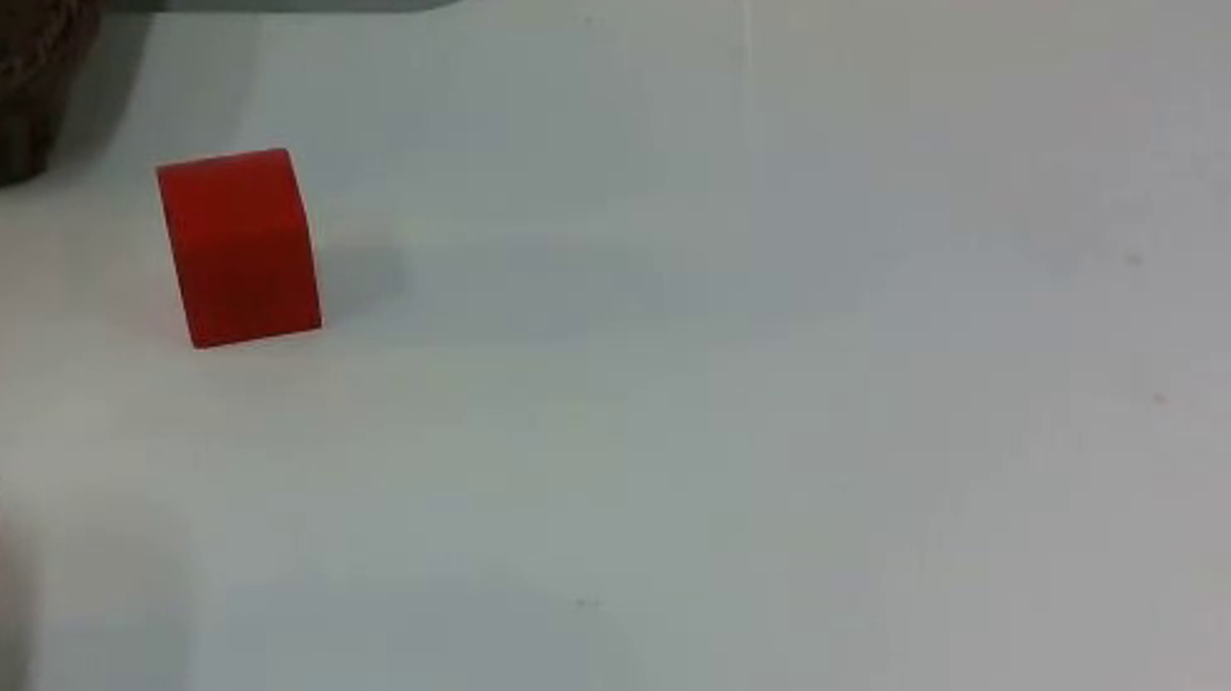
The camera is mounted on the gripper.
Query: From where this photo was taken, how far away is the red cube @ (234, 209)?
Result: 53.5cm
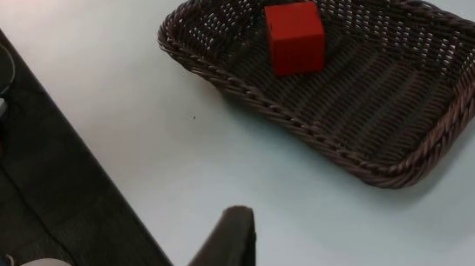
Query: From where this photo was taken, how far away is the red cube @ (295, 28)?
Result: 49.4cm
